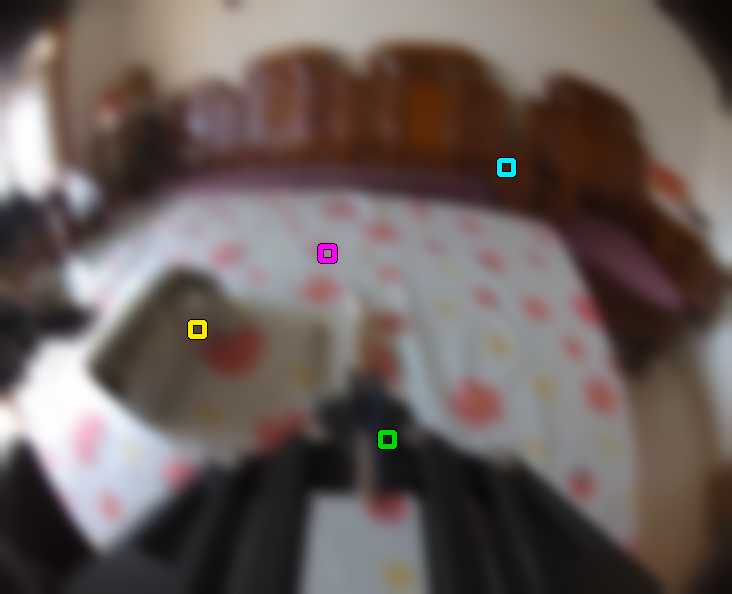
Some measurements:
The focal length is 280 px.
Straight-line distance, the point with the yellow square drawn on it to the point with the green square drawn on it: 28.6 cm.
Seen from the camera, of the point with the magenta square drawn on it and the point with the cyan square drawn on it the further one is the point with the cyan square drawn on it.
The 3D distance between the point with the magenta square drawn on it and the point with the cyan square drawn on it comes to 72.7 cm.
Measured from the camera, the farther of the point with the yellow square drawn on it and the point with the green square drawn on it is the point with the yellow square drawn on it.
